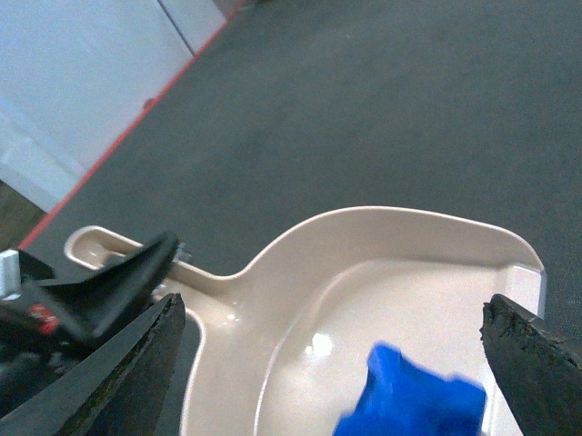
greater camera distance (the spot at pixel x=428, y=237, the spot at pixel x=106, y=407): The spot at pixel x=428, y=237
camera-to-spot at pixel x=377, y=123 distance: 0.591 metres
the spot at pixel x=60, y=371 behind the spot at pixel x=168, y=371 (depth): 0.109 metres
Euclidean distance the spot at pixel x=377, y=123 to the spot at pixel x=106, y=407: 0.584 metres
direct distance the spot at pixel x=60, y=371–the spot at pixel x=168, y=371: 0.154 metres
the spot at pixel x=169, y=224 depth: 0.654 metres
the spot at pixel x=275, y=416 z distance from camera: 0.222 metres
